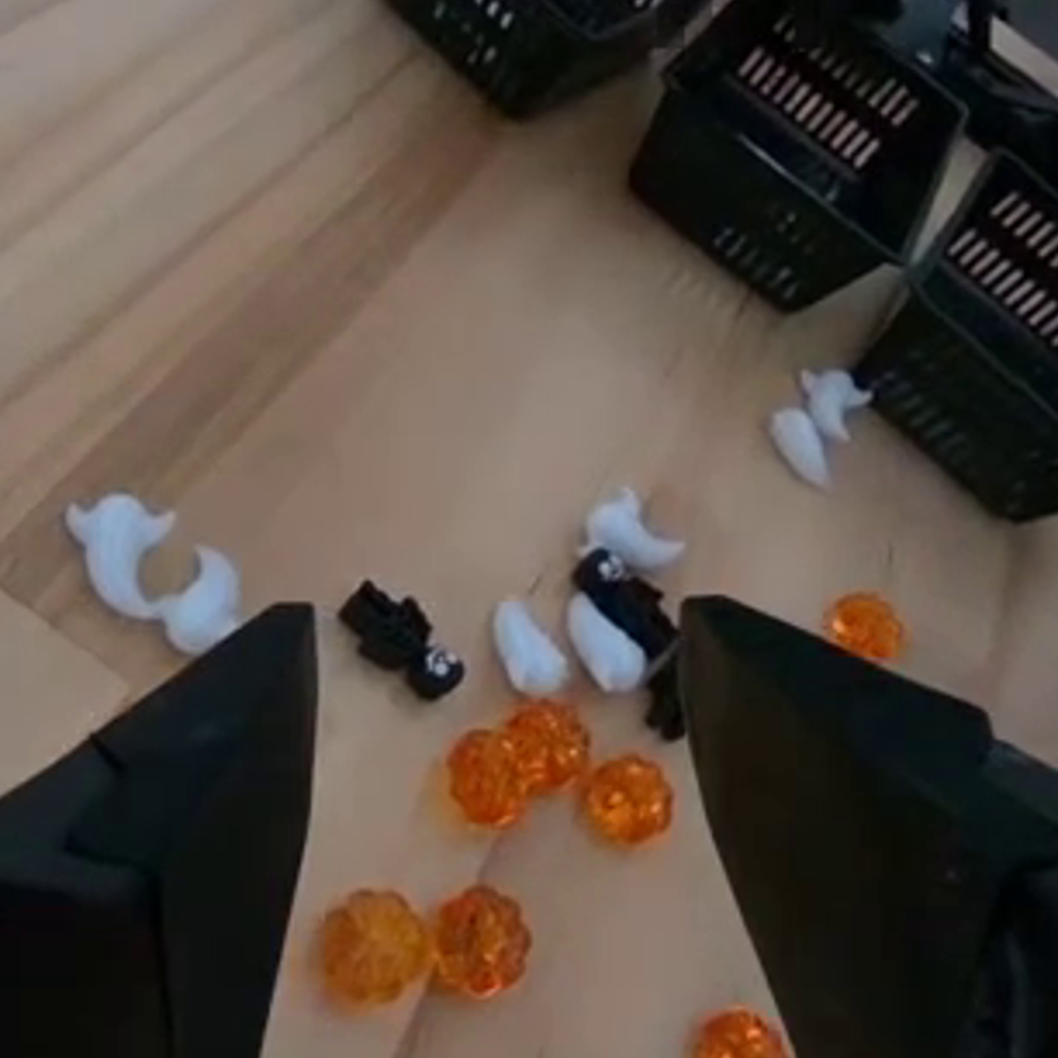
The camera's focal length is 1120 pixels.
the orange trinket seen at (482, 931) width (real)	0.9 in
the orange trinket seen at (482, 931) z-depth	10.0 in
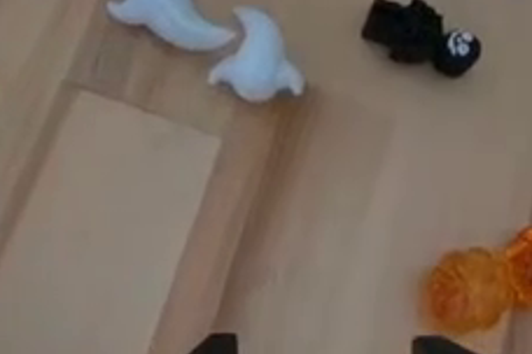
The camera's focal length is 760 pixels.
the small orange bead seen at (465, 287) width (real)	1.0 in
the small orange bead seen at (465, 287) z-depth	8.0 in
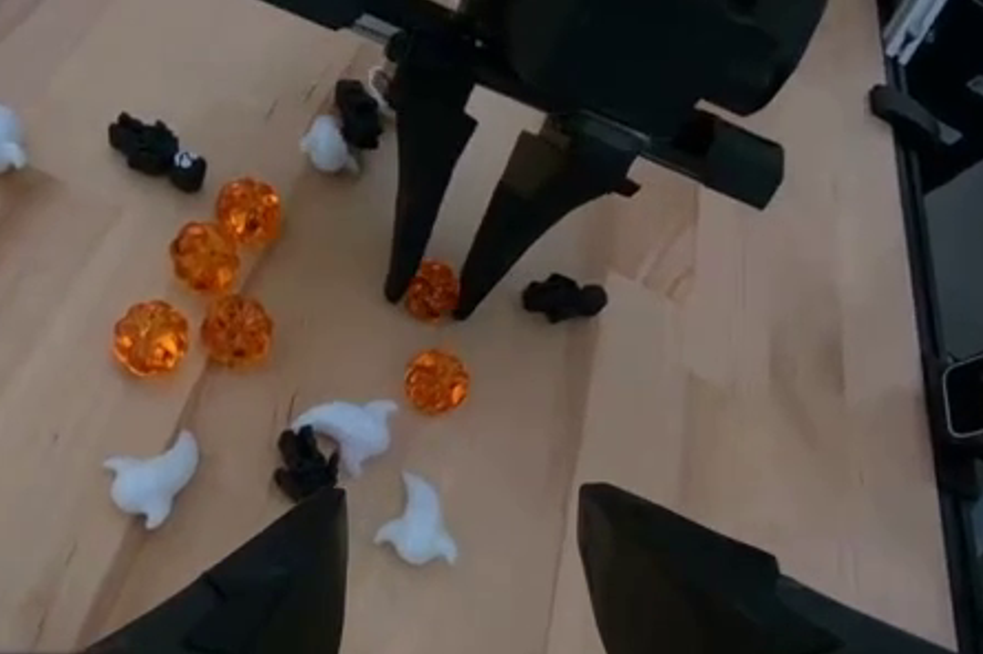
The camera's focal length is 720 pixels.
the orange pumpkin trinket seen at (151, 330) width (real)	0.9 in
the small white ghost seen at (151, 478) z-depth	8.1 in
